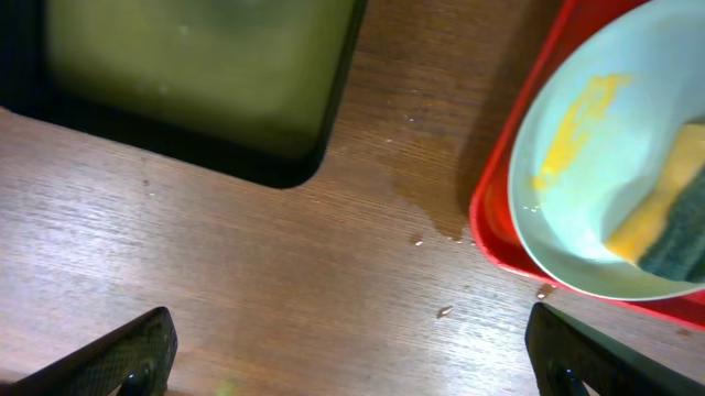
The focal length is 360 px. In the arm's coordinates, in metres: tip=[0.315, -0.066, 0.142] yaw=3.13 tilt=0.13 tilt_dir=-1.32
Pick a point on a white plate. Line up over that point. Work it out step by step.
White plate: pixel (644, 53)
Going straight down, the gripper lands at: (359, 175)
Gap right in the picture: about 0.163 m
Gap up in the picture: about 0.079 m
Picture right, in the arm's axes = (cos(yaw), sin(yaw)) = (cos(3.13), sin(3.13)) = (-1.000, 0.012)
Picture up, in the arm's axes = (-sin(yaw), cos(yaw)) = (-0.012, -1.000)
Move = gap right * picture right + gap up * picture up = 0.163 * (-1.000, 0.012) + 0.079 * (-0.012, -1.000) = (-0.164, -0.077) m
New position = tip + move = (0.315, -0.066) + (-0.164, -0.077) = (0.151, -0.143) m
Distance to move = sqrt((-0.164)^2 + (-0.077)^2) = 0.181 m
Lined up to begin with (within 0.02 m)? 0.181 >= 0.02, so no
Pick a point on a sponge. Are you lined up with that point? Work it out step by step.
Sponge: pixel (657, 240)
Going straight down, the gripper lands at: (359, 175)
Gap right in the picture: about 0.184 m
Gap up in the picture: about -0.029 m
Picture right, in the arm's axes = (cos(yaw), sin(yaw)) = (cos(3.13), sin(3.13)) = (-1.000, 0.012)
Picture up, in the arm's axes = (-sin(yaw), cos(yaw)) = (-0.012, -1.000)
Move = gap right * picture right + gap up * picture up = 0.184 * (-1.000, 0.012) + (-0.029) * (-0.012, -1.000) = (-0.184, 0.031) m
New position = tip + move = (0.315, -0.066) + (-0.184, 0.031) = (0.131, -0.035) m
Distance to move = sqrt((-0.184)^2 + 0.031^2) = 0.187 m
Lined up (within 0.02 m)? 0.187 >= 0.02, so no
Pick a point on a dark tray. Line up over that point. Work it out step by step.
Dark tray: pixel (33, 97)
Going straight down, the gripper lands at: (359, 175)
Gap right in the picture: about -0.190 m
Gap up in the picture: about 0.050 m
Picture right, in the arm's axes = (cos(yaw), sin(yaw)) = (cos(3.13), sin(3.13)) = (-1.000, 0.012)
Picture up, in the arm's axes = (-sin(yaw), cos(yaw)) = (-0.012, -1.000)
Move = gap right * picture right + gap up * picture up = -0.190 * (-1.000, 0.012) + 0.050 * (-0.012, -1.000) = (0.189, -0.052) m
New position = tip + move = (0.315, -0.066) + (0.189, -0.052) = (0.504, -0.118) m
Distance to move = sqrt(0.189^2 + (-0.052)^2) = 0.196 m
Lined up to begin with (within 0.02 m)? 0.196 >= 0.02, so no
